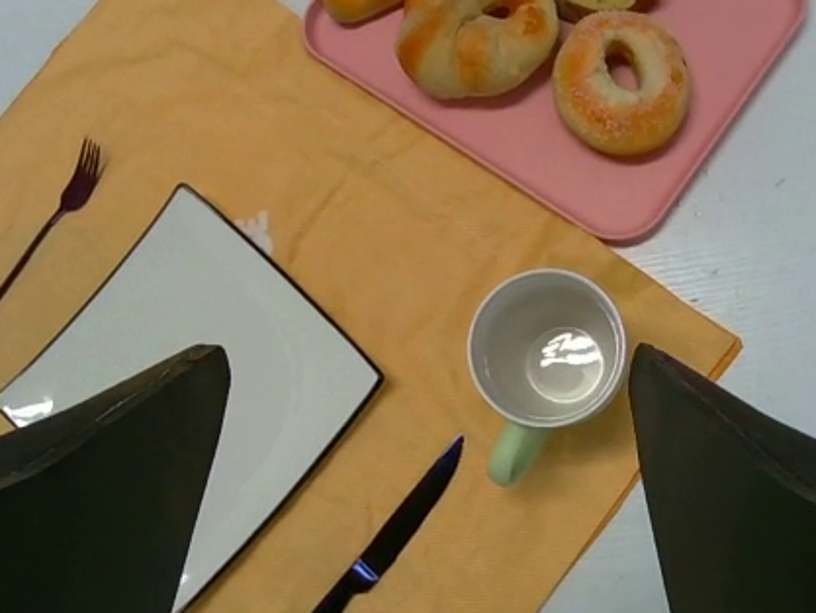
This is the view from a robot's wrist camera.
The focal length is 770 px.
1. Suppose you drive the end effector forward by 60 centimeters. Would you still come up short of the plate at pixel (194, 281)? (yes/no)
No.
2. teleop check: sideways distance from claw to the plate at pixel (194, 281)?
Left 18.4 centimeters.
